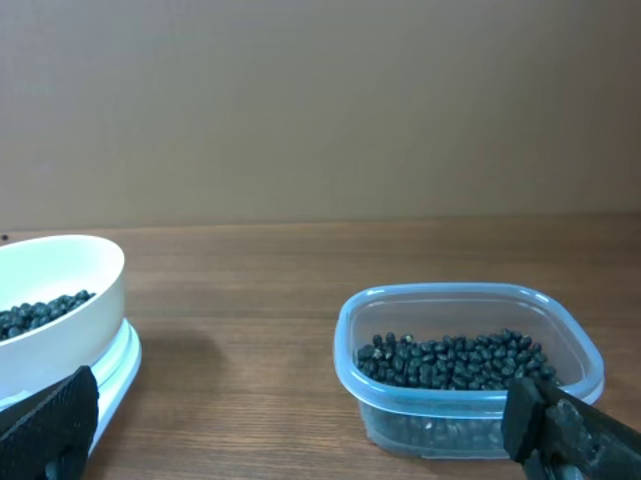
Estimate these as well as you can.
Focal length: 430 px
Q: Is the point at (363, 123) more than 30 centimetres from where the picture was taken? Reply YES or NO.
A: YES
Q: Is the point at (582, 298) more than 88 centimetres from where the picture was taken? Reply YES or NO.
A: NO
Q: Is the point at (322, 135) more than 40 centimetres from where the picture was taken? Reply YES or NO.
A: YES
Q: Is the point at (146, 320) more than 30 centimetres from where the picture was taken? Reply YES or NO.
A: YES
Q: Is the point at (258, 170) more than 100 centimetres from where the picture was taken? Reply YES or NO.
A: NO
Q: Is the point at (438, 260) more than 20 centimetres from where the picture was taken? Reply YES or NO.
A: YES
